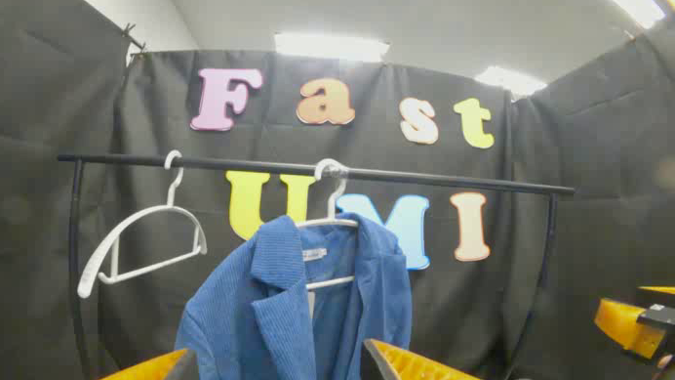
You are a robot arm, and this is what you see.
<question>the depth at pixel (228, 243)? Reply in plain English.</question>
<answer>The camera depth at pixel (228, 243) is 3.5 ft.</answer>
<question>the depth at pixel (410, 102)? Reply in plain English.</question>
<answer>The camera depth at pixel (410, 102) is 4.2 ft.</answer>
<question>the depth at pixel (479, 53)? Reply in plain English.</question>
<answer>The camera depth at pixel (479, 53) is 9.4 ft.</answer>
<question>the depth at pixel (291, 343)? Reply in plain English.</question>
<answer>The camera depth at pixel (291, 343) is 1.0 ft.</answer>
